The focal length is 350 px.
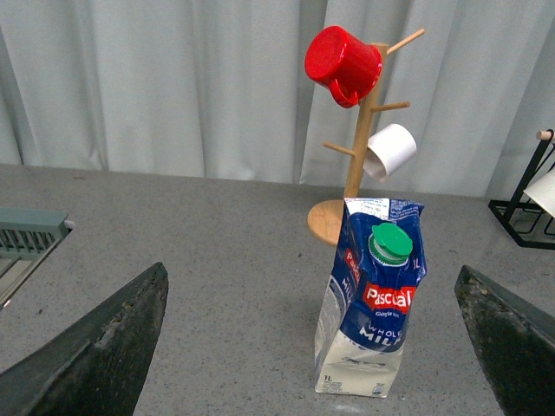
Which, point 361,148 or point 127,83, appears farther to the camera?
point 127,83

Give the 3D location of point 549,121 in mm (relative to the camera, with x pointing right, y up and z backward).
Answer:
(511, 172, -645)

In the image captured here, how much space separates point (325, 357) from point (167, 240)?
1.048ft

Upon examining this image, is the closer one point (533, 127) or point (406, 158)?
point (406, 158)

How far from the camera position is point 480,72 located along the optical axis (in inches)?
22.85

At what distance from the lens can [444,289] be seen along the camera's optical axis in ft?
1.594

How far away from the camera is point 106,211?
1.953ft

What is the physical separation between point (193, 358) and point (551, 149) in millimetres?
669

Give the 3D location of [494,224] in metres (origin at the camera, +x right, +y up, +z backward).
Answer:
(0.401, -0.021, -0.633)

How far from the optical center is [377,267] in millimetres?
254

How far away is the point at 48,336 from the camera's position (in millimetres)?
388

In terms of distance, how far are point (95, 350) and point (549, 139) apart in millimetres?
669

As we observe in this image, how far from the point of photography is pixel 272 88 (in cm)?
60.7

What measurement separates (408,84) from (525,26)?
188mm

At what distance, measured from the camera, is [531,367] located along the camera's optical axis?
0.243ft

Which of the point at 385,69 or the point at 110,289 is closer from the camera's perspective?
the point at 110,289

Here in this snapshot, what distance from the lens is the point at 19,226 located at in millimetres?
561

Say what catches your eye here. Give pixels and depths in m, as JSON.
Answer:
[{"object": "milk", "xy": [372, 299], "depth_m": 0.253}]
